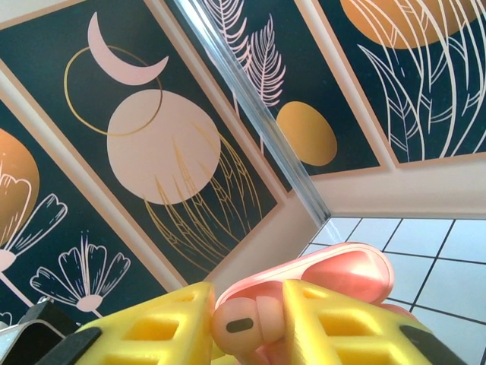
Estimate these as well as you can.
camera depth of the case lid: 97 mm
in-plane offset from the gripper axis to the case lid: right by 29 mm; up by 4 mm
measured fingertip distance to the pink earbud: 12 mm
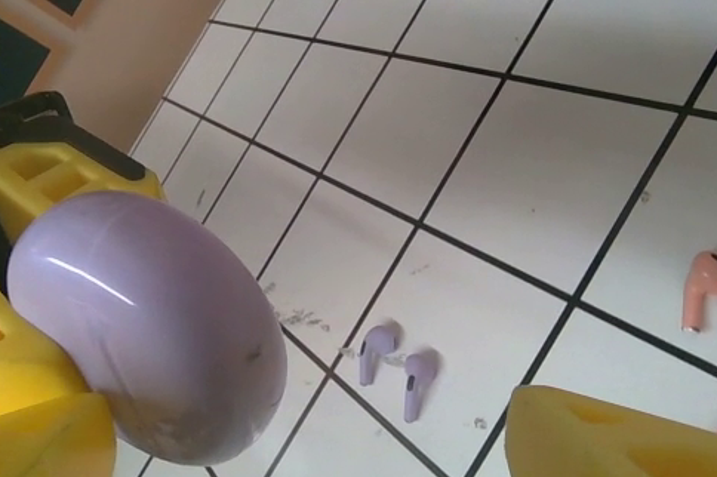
camera depth of the lilac earbuds at (419, 372): 293 mm
measured fingertip distance to the coral earbud at (710, 288): 202 mm
